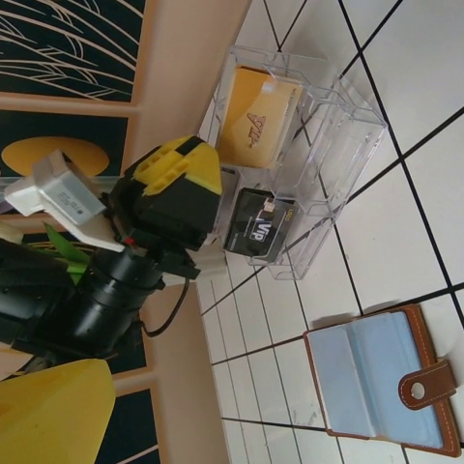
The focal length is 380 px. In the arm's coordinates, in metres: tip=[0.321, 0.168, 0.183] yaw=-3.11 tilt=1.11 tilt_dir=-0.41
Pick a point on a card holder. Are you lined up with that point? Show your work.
Card holder: pixel (423, 389)
Where the gripper would land, going straight down: right of the image
Gap right in the image ≈ -0.082 m
Gap up in the image ≈ -0.070 m
Image right, in the arm's axes = (cos(yaw), sin(yaw)) = (cos(-3.11), sin(-3.11)) = (-1.000, -0.032)
Image up, in the arm's axes = (-sin(yaw), cos(yaw)) = (0.032, -1.000)
Move = gap right × image right + gap up × image up = -0.082 × (-1.000, -0.032) + (-0.070) × (0.032, -1.000) = (0.080, 0.073) m
New position = tip + move = (0.321, 0.168) + (0.080, 0.073) = (0.401, 0.241) m
Distance to move = √(0.080² + 0.073²) = 0.108 m
Lined up (within 0.02 m)? 0.108 ≥ 0.02, so no
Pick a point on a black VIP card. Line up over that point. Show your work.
Black VIP card: pixel (263, 219)
Where the gripper would land, going straight down: right of the image
Gap right in the image ≈ -0.266 m
Gap up in the image ≈ 0.031 m
Image right, in the arm's axes = (cos(yaw), sin(yaw)) = (cos(-3.11), sin(-3.11)) = (-1.000, -0.032)
Image up, in the arm's axes = (-sin(yaw), cos(yaw)) = (0.032, -1.000)
Move = gap right × image right + gap up × image up = -0.266 × (-1.000, -0.032) + 0.031 × (0.032, -1.000) = (0.267, -0.022) m
New position = tip + move = (0.321, 0.168) + (0.267, -0.022) = (0.588, 0.146) m
Distance to move = √(0.267² + (-0.022)²) = 0.268 m
Lined up already (within 0.02 m)? 0.268 ≥ 0.02, so no
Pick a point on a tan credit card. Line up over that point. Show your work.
Tan credit card: pixel (263, 101)
Where the gripper would land, going straight down: right of the image
Gap right in the image ≈ -0.204 m
Gap up in the image ≈ 0.127 m
Image right, in the arm's axes = (cos(yaw), sin(yaw)) = (cos(-3.11), sin(-3.11)) = (-1.000, -0.032)
Image up, in the arm's axes = (-sin(yaw), cos(yaw)) = (0.032, -1.000)
Move = gap right × image right + gap up × image up = -0.204 × (-1.000, -0.032) + 0.127 × (0.032, -1.000) = (0.208, -0.120) m
New position = tip + move = (0.321, 0.168) + (0.208, -0.120) = (0.529, 0.048) m
Distance to move = √(0.208² + (-0.120)²) = 0.240 m
Lined up already (within 0.02 m)? 0.240 ≥ 0.02, so no
